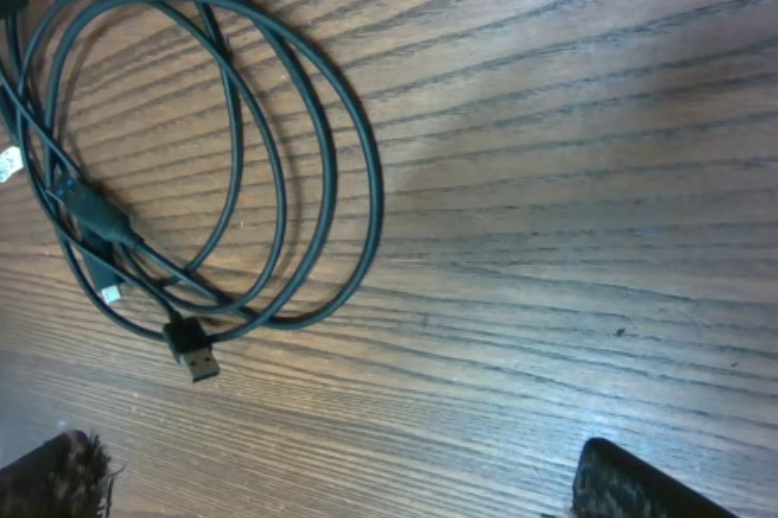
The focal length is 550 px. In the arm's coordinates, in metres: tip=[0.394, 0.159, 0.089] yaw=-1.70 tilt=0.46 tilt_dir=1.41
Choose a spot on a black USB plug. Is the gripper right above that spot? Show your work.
Black USB plug: pixel (184, 333)
Spot straight below the gripper: (481, 264)
Gap right in the image ≈ -0.119 m
Gap up in the image ≈ -0.052 m
Image right, in the arm's axes = (cos(yaw), sin(yaw)) = (cos(-1.70), sin(-1.70)) = (-0.129, -0.992)
Image up, in the arm's axes = (-sin(yaw), cos(yaw)) = (0.992, -0.129)
Move = gap right · image right + gap up · image up = -0.119 · (-0.129, -0.992) + (-0.052) · (0.992, -0.129) = (-0.036, 0.125) m
New position = tip + move = (0.394, 0.159) + (-0.036, 0.125) = (0.358, 0.284) m
Distance to move = √((-0.036)² + 0.125²) = 0.130 m
Lined up (within 0.02 m)? 0.130 ≥ 0.02, so no
